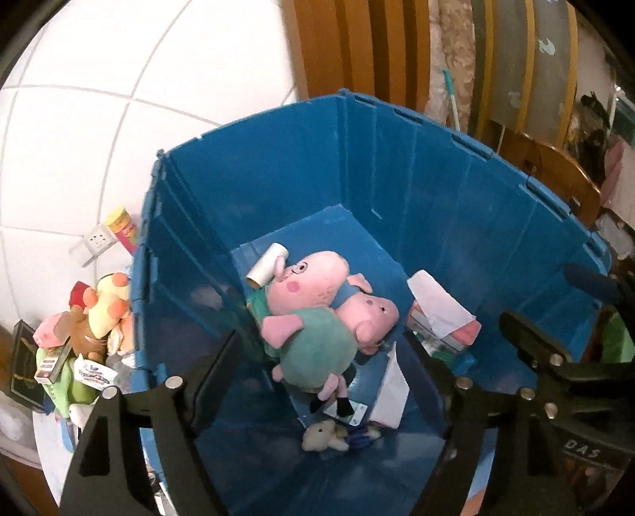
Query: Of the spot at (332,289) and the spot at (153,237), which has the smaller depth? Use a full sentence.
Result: In the depth comparison of the spot at (332,289) and the spot at (153,237), the closer one is the spot at (153,237).
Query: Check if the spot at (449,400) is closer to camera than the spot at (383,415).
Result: yep
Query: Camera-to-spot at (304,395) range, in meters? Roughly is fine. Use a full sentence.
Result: The depth at the spot at (304,395) is 0.36 m.
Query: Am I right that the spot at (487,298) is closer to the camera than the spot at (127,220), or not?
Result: yep
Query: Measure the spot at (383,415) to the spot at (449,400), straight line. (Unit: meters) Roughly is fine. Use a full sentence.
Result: Between the spot at (383,415) and the spot at (449,400), the distance is 0.26 m.
